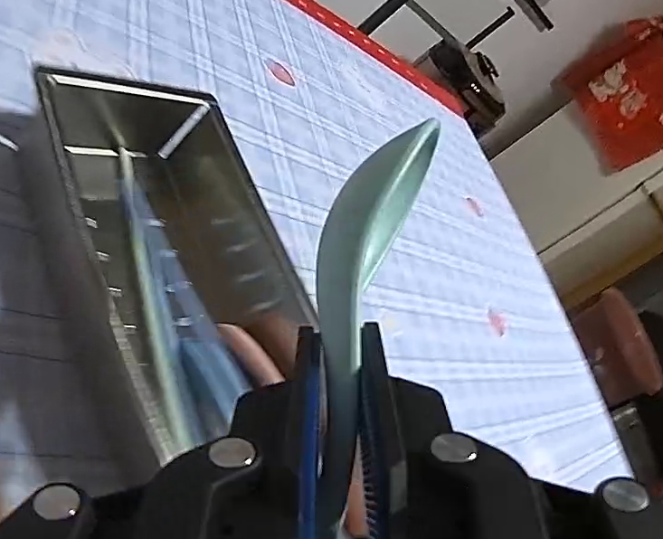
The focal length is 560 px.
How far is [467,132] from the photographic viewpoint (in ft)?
2.357

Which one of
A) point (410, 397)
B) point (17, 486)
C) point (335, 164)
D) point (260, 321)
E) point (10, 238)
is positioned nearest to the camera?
point (410, 397)

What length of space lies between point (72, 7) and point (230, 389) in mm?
227

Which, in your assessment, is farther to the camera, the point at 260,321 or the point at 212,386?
the point at 260,321

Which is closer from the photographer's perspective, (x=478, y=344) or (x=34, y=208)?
(x=34, y=208)

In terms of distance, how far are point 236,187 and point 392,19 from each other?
1.436 m

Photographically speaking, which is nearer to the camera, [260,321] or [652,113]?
[260,321]

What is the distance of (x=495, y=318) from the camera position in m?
0.463

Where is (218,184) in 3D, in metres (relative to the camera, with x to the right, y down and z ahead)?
(-0.051, -0.038, 0.247)

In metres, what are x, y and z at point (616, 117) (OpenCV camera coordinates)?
(0.976, -0.499, 1.675)

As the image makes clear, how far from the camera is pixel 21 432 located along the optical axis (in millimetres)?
152

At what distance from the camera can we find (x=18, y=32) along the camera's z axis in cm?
22.6

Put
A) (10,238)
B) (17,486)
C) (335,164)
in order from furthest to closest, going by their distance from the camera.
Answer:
(335,164), (10,238), (17,486)

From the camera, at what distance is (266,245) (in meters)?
0.233

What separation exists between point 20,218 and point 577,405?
506mm

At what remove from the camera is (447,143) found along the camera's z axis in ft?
2.038

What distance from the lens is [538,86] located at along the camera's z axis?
6.348 ft

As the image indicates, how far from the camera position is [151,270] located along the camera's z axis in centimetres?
22.0

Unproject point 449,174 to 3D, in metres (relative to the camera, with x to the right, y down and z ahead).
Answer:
(0.124, -0.098, 0.572)

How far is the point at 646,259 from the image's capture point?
1.950 metres

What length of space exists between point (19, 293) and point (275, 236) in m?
0.107

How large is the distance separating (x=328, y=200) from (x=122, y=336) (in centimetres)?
22.6

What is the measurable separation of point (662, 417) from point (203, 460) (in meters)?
3.823
